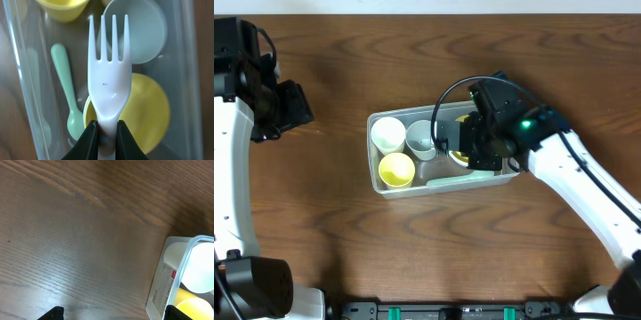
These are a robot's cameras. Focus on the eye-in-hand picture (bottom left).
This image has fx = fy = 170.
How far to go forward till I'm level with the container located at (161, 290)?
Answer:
16.1 cm along the approach axis.
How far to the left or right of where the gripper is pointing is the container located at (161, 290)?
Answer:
That's 8.7 cm to the right.
